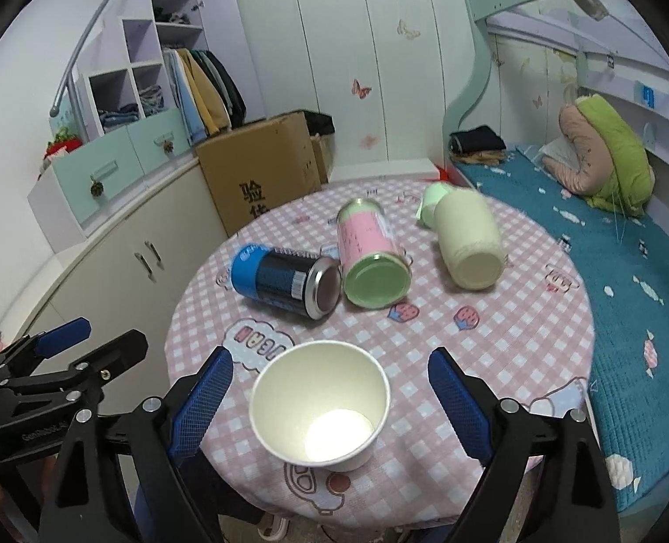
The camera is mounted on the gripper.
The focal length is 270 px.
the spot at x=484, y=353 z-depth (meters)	0.21
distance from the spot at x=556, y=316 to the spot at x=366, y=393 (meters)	0.23
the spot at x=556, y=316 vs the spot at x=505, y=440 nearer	spot at x=505, y=440
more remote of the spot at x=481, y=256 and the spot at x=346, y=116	spot at x=346, y=116
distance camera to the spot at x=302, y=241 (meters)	0.42
